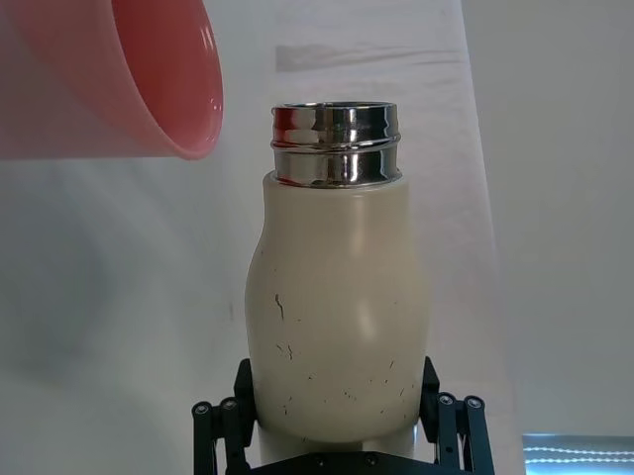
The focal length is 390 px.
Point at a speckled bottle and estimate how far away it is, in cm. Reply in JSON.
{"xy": [338, 314], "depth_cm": 12.1}
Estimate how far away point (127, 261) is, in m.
0.217
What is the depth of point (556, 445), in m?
0.677
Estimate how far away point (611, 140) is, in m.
0.636
